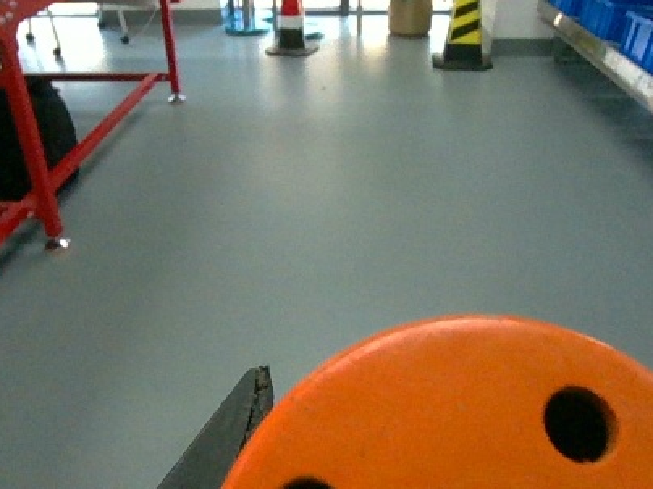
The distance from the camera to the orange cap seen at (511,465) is 3 in.
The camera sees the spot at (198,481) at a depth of 3 in.
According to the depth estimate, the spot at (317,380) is 3 in from the camera.
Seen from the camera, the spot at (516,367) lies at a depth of 3 in.
